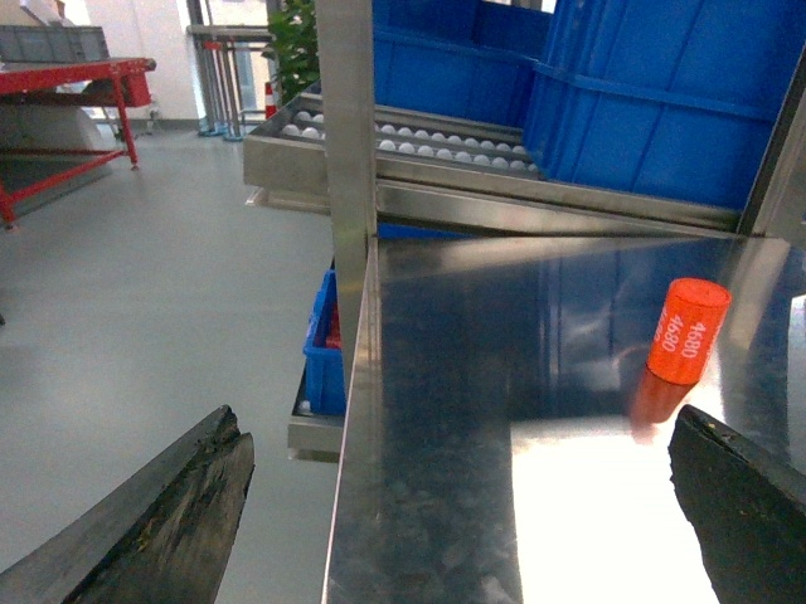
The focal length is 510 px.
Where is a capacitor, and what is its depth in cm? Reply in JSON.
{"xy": [688, 331], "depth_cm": 42.1}
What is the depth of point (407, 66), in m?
1.143
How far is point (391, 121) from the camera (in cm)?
112.9
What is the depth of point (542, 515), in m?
0.329
